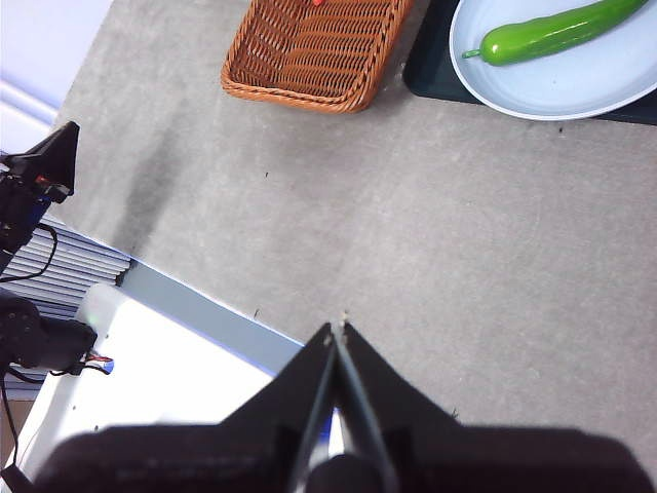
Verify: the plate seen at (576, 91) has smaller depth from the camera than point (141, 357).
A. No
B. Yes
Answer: B. Yes
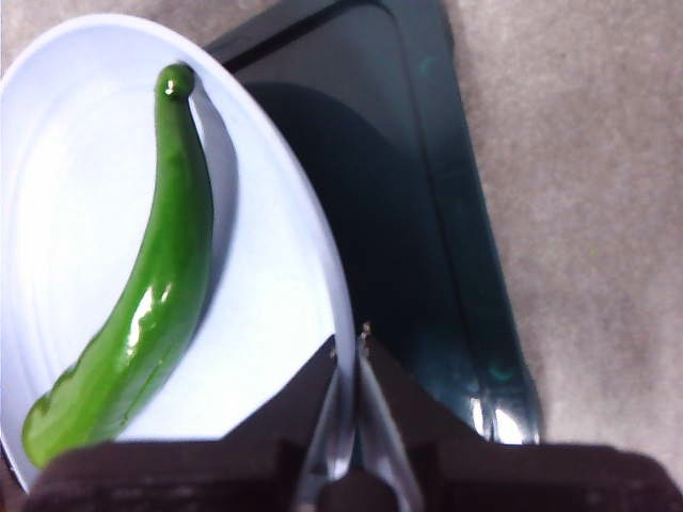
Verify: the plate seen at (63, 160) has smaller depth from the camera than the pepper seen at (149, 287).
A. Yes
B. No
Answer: B. No
